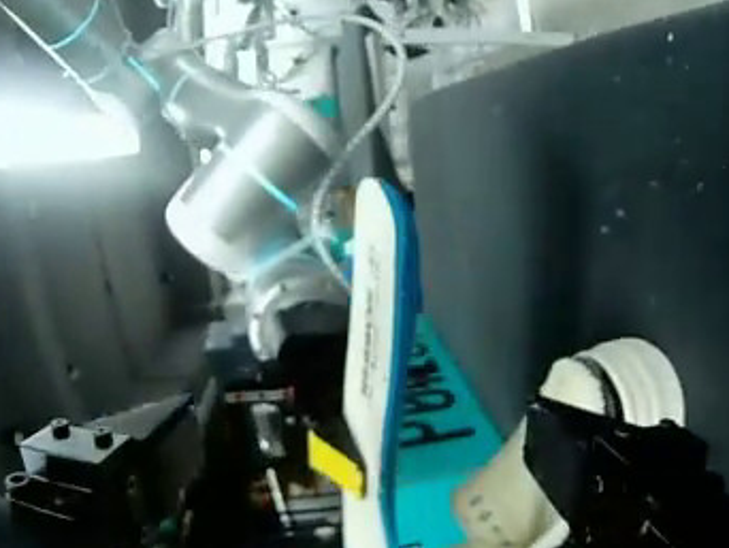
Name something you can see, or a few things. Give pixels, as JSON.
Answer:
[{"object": "insole", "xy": [374, 367]}]

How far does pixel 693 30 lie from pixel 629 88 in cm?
5.6

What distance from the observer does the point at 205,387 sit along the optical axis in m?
5.802

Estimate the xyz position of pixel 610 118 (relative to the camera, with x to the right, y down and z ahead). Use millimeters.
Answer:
(134, -83, 208)

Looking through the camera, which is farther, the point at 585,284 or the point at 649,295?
the point at 585,284

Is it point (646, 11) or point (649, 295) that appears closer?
point (649, 295)

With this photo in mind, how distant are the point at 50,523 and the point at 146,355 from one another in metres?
6.165

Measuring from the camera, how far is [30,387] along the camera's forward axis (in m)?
2.622

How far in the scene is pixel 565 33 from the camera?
1259 millimetres

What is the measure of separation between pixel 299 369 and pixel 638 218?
21.8cm

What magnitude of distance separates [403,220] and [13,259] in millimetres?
3409

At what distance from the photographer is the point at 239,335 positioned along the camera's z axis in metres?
1.993

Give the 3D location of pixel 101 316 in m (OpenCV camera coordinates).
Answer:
(-2.885, 0.496, 4.335)

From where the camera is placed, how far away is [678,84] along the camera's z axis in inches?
5.90

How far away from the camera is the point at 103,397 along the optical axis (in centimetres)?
409.7

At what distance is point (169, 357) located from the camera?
586.1 centimetres

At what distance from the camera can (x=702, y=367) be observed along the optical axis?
0.160 metres

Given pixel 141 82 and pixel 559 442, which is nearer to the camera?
pixel 559 442
